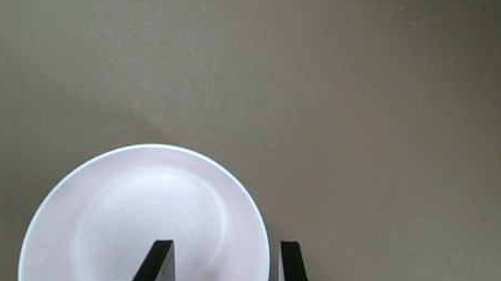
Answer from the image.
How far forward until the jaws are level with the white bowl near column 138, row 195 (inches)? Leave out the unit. 3.1
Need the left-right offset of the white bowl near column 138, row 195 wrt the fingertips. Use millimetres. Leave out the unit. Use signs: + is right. -55
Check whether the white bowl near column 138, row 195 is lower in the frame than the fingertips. no
